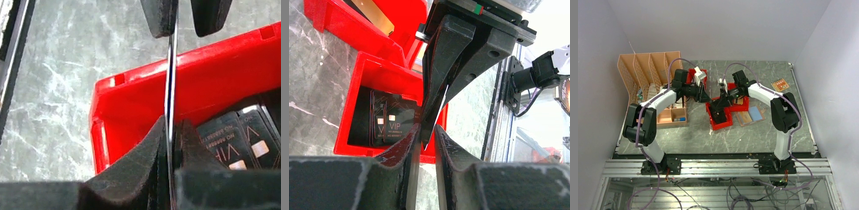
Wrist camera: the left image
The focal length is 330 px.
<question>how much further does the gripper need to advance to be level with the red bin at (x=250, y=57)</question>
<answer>Along where the gripper points, the separation between its tips and the red bin at (x=250, y=57) is 0.048m.</answer>
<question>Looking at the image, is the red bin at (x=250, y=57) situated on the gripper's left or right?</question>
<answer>Measured against the claw, the red bin at (x=250, y=57) lies right.</answer>
